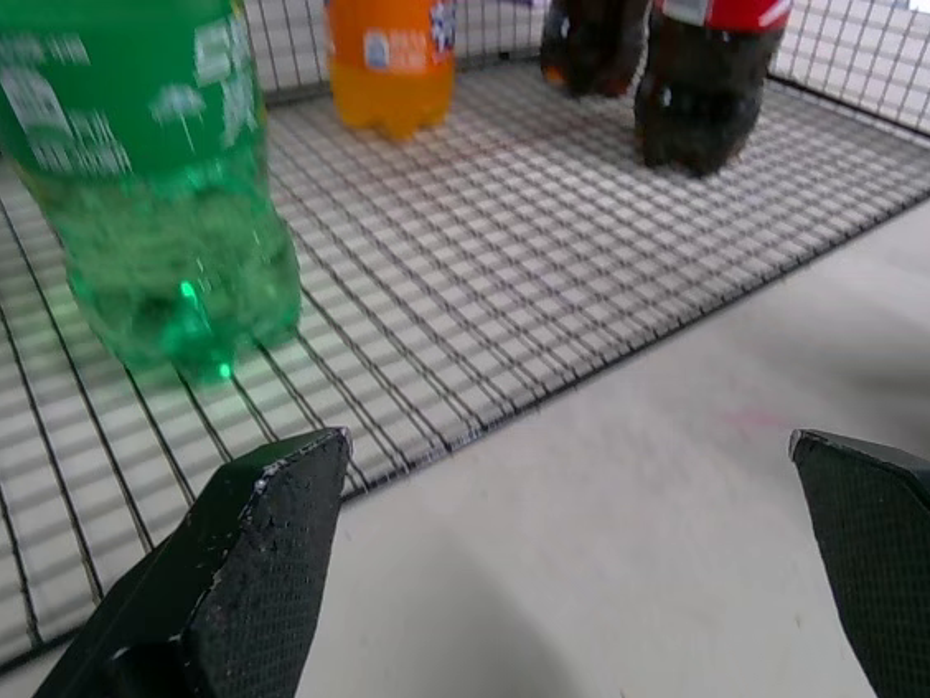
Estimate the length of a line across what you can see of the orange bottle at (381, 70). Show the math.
True span ≈ 5.8 cm
Endpoints: (330, 70), (454, 70)
Span in the image = 454 − 330 = 124 px
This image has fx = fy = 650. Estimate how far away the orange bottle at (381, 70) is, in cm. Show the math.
Depth = focal length × true span ÷ span in the image = 650 × 5.8 ÷ 124 = 30.4 cm
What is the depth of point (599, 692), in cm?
13.5
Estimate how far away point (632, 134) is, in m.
0.351
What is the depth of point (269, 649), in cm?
7.2
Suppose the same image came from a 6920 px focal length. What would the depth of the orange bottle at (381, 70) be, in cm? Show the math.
Depth = focal length × true span ÷ span in the image = 6920 × 5.8 ÷ 124 = 323.7 cm
